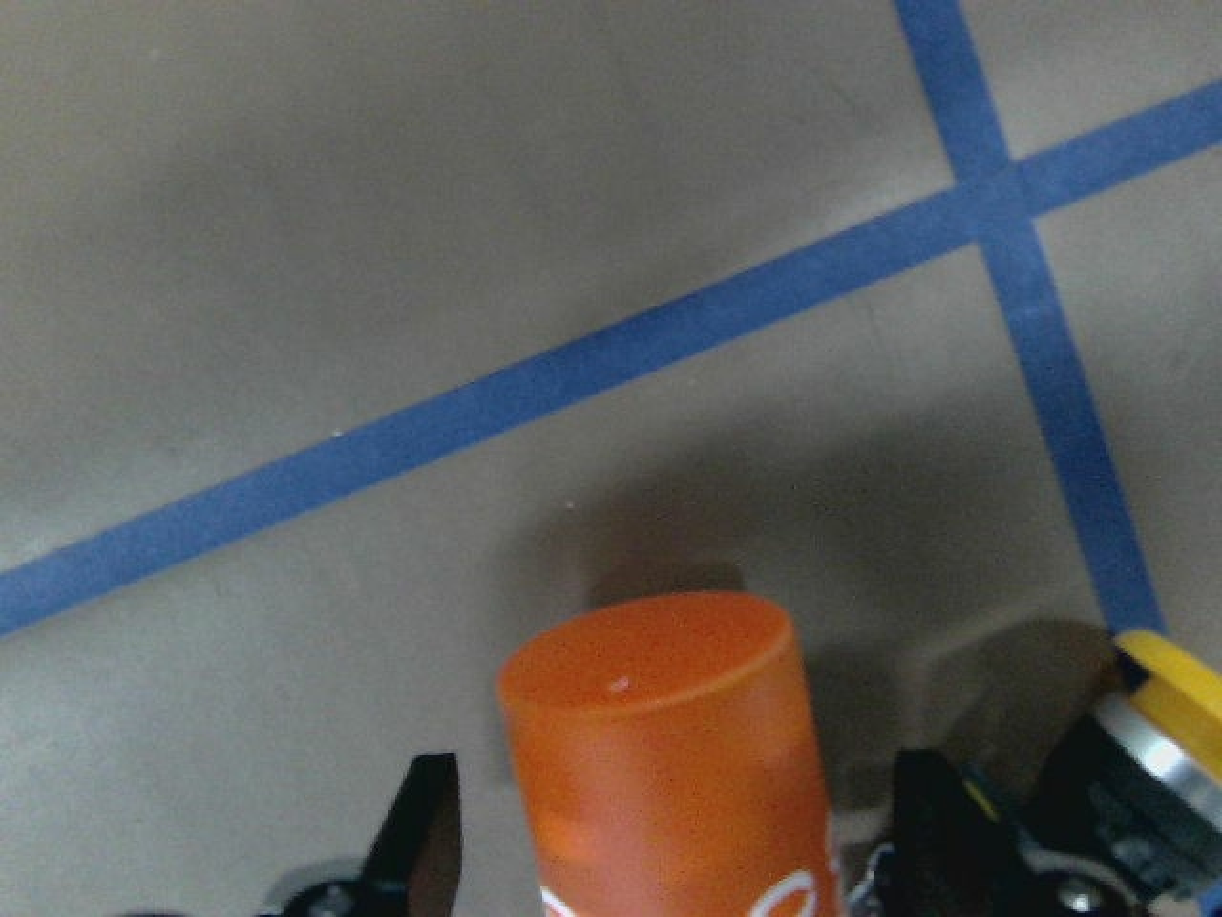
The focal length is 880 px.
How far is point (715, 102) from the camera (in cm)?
14.5
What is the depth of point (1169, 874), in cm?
13.2
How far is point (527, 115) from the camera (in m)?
0.145
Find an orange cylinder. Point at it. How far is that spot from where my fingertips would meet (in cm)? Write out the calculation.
Where the fingertips would meet: at (684, 779), depth ≈ 16.0 cm
Orange cylinder: at (659, 721), depth ≈ 11.3 cm
Ahead = object depth - fingertip depth = 11.3 - 16.0 = -4.7 cm
Right of the fingertips ≈ -0.7 cm
Down from the fingertips ≈ -2.5 cm
Total distance = sqrt(ahead^2 + right^2 + down^2) = sqrt((-4.7)^2 + (-0.7)^2 + (-2.5)^2) = 5.4 cm
